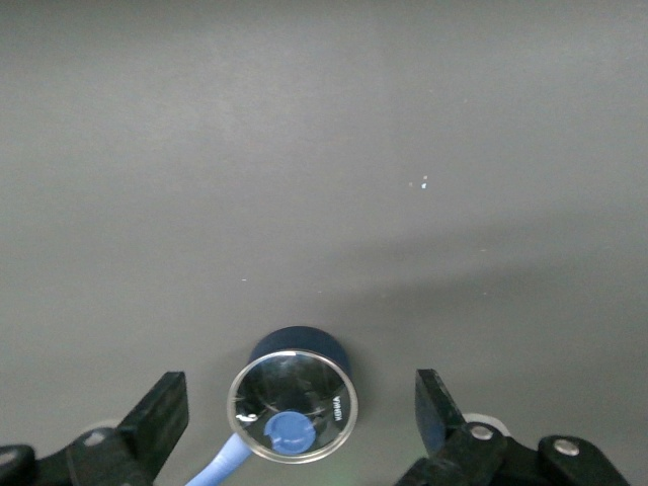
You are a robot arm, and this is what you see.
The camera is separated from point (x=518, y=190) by 53.5 cm.
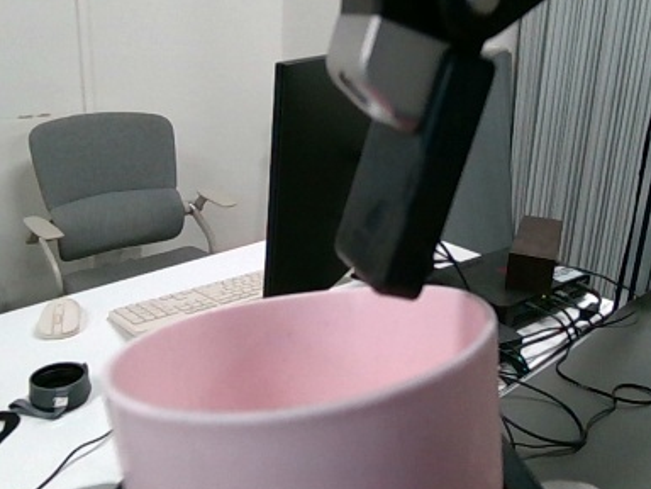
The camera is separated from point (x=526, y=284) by 114.3 cm.
